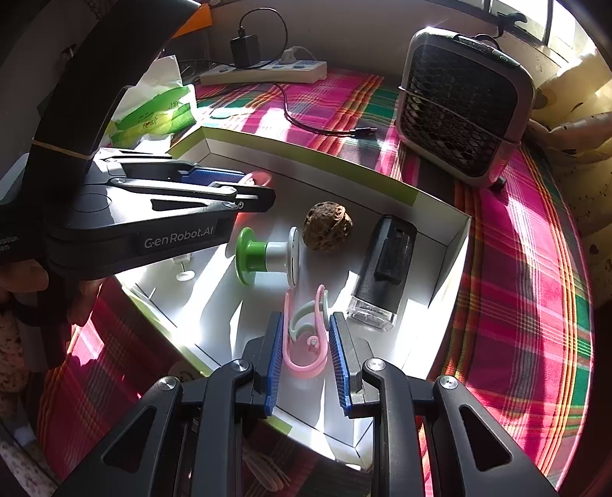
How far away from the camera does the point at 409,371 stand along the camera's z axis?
0.10 m

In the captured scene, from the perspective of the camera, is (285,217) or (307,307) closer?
(307,307)

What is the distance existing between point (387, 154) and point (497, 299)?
0.16 meters

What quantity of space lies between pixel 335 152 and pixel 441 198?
104 millimetres

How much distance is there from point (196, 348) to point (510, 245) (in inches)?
9.81

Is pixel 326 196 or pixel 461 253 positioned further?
pixel 326 196

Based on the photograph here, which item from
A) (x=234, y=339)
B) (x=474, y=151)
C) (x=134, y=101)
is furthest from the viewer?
(x=134, y=101)

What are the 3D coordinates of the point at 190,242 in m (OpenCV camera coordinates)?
(-0.045, -0.003, 0.087)

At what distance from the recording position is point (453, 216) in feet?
0.43

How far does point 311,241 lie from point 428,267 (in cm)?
7.8

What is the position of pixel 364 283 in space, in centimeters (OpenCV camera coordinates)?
(3.0, 1.8, 12.1)

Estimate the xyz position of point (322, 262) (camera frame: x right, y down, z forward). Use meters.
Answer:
(0.010, 0.009, 0.150)

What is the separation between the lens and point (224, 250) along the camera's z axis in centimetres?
15.9

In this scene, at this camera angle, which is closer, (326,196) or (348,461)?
(348,461)

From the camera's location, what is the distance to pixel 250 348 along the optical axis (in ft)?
0.30

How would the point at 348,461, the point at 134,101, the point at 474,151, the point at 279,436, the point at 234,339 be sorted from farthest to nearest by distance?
the point at 134,101
the point at 474,151
the point at 234,339
the point at 279,436
the point at 348,461

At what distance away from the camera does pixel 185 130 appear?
26.7 cm

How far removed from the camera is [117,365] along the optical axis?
0.12m

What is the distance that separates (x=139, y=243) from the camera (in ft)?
0.21

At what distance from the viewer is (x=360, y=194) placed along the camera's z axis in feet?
0.54

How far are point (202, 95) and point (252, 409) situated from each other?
18.71 inches

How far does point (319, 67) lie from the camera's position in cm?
32.3

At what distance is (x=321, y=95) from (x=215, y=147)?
0.595ft
